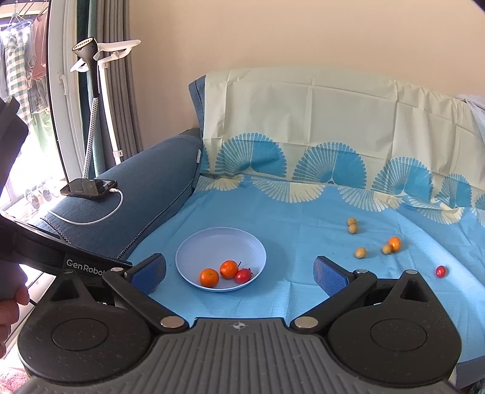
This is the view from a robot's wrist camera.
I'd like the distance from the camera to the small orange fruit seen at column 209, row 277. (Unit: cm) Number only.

42.1

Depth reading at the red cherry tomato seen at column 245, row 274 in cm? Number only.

42.9

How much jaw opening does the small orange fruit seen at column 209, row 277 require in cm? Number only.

3.8

